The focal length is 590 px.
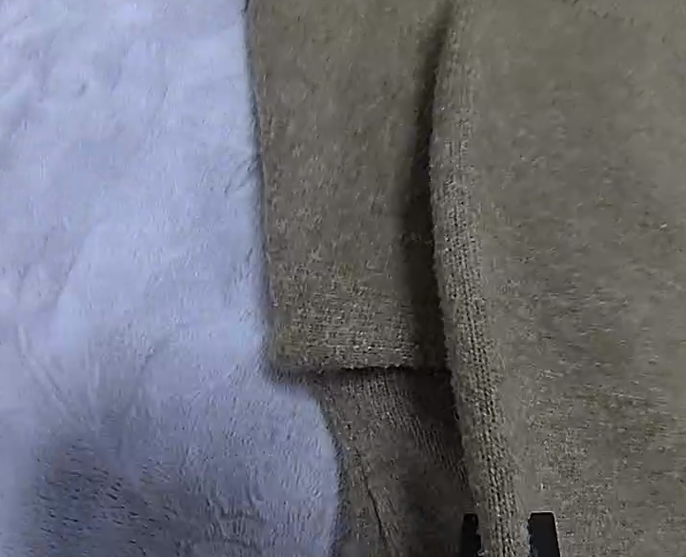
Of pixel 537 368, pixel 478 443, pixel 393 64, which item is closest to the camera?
pixel 478 443

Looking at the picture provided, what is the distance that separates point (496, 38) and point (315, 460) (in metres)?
0.14

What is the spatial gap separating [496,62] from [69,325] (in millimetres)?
141

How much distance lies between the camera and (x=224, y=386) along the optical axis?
0.498 feet

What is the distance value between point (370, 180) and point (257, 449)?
7.6cm

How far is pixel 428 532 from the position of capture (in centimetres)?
14.1

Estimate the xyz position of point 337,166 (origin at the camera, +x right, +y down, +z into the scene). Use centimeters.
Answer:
(-0.2, -3.0, 15.7)

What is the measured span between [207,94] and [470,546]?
140 mm

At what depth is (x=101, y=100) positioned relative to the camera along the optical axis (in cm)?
15.9

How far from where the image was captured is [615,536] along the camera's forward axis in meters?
0.13

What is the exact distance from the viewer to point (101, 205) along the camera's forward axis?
15.3 centimetres

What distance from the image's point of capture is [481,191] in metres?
0.15

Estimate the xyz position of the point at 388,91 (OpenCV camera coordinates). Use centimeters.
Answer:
(1.1, -5.3, 16.2)

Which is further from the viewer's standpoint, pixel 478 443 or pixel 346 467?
pixel 346 467

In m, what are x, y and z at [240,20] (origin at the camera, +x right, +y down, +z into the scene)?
(-0.036, -0.081, 0.173)

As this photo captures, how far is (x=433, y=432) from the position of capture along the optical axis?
14.7 centimetres

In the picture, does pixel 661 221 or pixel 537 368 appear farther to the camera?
pixel 661 221

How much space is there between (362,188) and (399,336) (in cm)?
4.1

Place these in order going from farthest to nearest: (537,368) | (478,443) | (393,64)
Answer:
1. (393,64)
2. (537,368)
3. (478,443)

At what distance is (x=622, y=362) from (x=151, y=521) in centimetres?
13.5

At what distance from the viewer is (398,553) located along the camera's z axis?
0.14 meters

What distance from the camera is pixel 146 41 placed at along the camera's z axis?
0.17 meters

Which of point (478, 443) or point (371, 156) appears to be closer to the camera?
point (478, 443)
